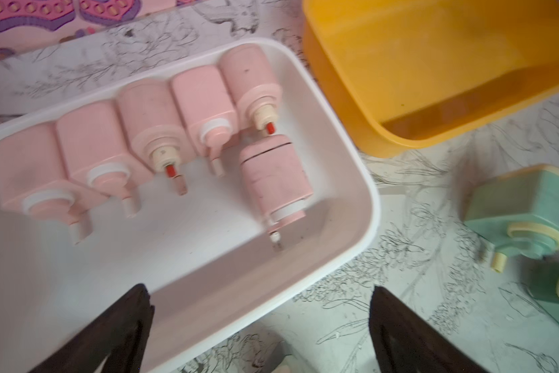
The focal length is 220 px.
**Ignoring the half of the frame that the pink sharpener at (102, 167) is in, which half remains to look at, left or right?**
Right

**If you stood beside the camera facing the same way as the lens, which side is the pink sharpener on, left or right?**
Left

